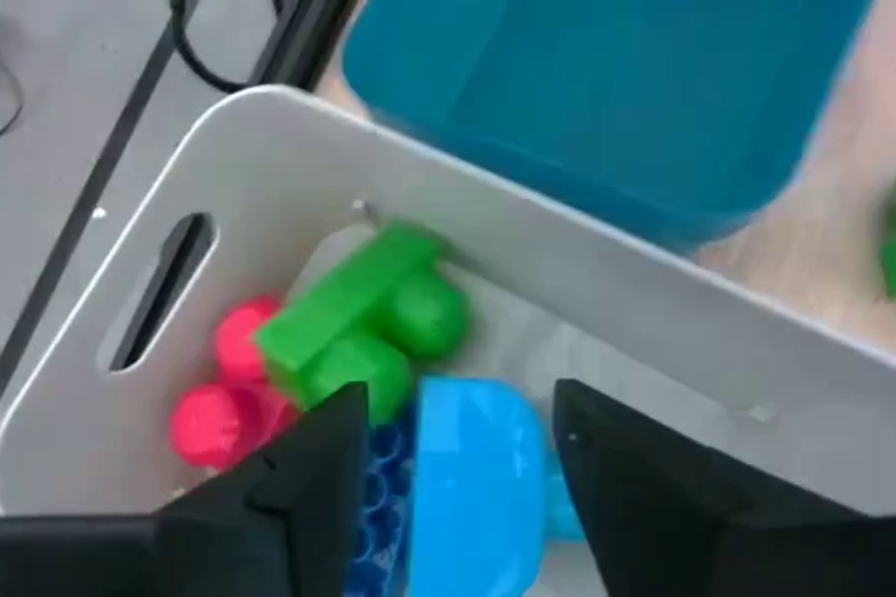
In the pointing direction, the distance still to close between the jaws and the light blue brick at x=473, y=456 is 2.3 cm.
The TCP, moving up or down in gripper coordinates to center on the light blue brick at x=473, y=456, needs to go 3.1 cm down.
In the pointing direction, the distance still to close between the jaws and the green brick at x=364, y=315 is 5.2 cm.
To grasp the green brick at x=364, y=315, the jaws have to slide left.
